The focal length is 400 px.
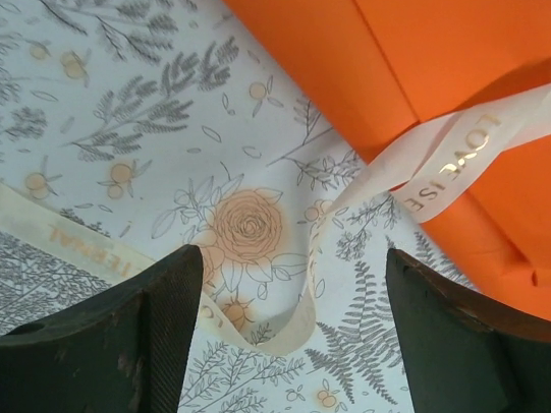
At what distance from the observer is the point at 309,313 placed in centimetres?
24.5

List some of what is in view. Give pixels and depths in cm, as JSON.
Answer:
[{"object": "cream ribbon", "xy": [446, 155], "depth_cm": 18.3}]

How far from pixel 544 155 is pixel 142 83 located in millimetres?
212

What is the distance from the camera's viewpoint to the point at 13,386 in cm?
5.4

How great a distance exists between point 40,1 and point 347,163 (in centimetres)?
18.7

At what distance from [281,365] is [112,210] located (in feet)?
0.457

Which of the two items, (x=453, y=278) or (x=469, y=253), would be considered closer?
(x=469, y=253)

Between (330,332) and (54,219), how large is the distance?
0.579ft

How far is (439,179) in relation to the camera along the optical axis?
0.181 m

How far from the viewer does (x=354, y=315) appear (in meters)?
0.246

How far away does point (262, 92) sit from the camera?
22.3 cm

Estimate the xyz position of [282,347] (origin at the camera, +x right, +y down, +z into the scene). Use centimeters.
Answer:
(0.5, 8.8, 24.8)

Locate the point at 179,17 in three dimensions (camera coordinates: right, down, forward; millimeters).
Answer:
(-52, -102, 216)

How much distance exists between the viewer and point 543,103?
179 mm

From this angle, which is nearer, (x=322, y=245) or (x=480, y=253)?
(x=480, y=253)

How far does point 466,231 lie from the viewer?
207 mm

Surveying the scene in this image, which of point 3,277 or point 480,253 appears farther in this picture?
point 3,277

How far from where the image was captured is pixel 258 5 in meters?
0.185
